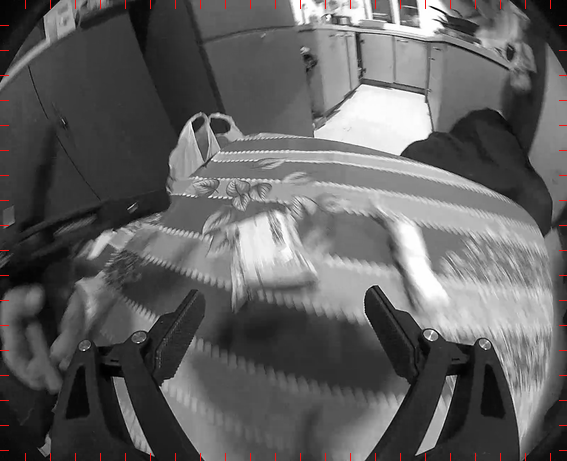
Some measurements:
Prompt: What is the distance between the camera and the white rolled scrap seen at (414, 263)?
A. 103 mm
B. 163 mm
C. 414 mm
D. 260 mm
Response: B. 163 mm

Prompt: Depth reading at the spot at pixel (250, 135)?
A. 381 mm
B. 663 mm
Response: A. 381 mm

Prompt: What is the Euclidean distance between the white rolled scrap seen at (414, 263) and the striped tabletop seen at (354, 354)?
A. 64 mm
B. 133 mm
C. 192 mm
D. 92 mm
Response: D. 92 mm

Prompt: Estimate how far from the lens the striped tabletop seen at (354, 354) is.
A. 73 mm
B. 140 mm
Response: B. 140 mm

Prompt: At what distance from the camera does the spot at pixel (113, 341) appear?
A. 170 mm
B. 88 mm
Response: A. 170 mm

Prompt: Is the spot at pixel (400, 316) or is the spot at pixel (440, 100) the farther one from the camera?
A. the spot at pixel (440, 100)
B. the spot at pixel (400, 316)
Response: A. the spot at pixel (440, 100)

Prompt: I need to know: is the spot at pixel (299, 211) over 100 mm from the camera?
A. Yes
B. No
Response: A. Yes

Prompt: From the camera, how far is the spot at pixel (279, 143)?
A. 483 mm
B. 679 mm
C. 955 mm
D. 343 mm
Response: D. 343 mm

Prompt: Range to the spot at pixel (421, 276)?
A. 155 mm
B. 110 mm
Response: A. 155 mm

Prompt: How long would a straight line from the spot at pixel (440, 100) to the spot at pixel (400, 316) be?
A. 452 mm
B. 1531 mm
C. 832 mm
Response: B. 1531 mm

